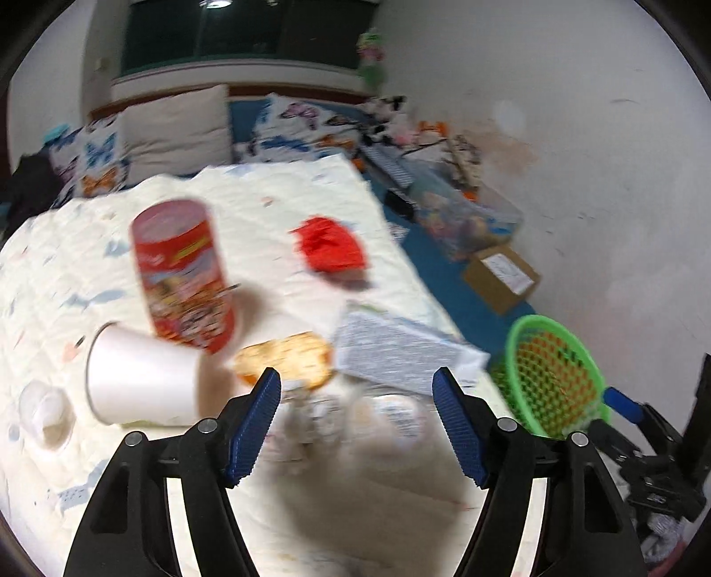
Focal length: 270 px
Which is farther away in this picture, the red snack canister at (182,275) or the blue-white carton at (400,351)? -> the blue-white carton
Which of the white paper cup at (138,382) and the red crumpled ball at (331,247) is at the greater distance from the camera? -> the red crumpled ball
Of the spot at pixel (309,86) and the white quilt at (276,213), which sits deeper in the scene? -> the spot at pixel (309,86)
